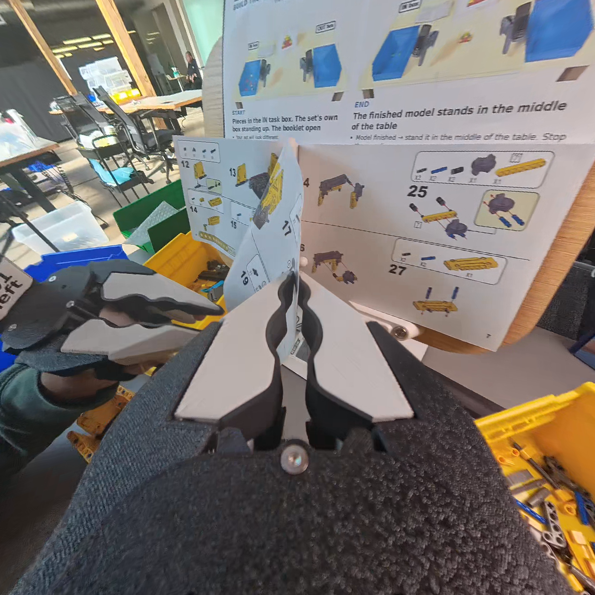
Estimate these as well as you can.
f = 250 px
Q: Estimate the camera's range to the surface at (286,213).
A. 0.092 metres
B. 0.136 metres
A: B. 0.136 metres
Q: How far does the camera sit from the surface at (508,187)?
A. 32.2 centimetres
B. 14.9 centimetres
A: B. 14.9 centimetres
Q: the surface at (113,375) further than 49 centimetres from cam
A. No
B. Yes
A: A. No
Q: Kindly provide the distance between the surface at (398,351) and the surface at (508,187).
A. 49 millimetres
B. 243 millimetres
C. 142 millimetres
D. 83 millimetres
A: C. 142 millimetres
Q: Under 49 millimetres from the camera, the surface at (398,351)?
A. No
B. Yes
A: A. No
